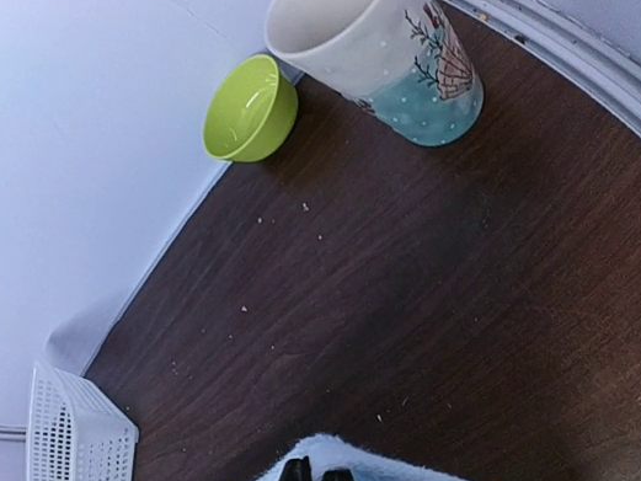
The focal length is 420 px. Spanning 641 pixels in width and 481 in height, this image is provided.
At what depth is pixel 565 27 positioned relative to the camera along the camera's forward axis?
0.803ft

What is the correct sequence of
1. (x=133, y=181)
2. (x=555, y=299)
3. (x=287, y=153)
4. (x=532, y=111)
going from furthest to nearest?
(x=133, y=181), (x=287, y=153), (x=532, y=111), (x=555, y=299)

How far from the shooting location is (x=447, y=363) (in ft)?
0.816

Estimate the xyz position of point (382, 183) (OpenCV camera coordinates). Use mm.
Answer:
(47, -43, 317)

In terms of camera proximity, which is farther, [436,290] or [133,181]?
[133,181]

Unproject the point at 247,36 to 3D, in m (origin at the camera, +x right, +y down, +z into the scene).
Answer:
(-0.072, -0.207, 0.385)

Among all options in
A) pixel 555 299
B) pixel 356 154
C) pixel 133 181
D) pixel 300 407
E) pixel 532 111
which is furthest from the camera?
pixel 133 181

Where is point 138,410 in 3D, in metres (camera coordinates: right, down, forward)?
(-0.239, 0.222, 0.481)

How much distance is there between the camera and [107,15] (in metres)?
0.308

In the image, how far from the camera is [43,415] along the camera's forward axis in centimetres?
54.1

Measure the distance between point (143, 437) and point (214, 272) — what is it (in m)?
0.249

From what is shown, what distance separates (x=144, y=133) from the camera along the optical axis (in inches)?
16.36

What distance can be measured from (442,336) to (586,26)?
0.248 meters

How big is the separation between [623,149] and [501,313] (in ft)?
0.418

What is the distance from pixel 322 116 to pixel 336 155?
0.167ft

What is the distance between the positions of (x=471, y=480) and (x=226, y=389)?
244mm

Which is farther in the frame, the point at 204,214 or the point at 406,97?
the point at 204,214

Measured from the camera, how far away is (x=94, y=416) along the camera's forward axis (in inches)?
16.39

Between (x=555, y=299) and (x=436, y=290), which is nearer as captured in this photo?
(x=555, y=299)

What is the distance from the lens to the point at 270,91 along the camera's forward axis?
1.333ft

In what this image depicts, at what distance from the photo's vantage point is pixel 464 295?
25.3cm

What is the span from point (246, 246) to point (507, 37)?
0.985 feet

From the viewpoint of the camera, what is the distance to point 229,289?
1.339 feet
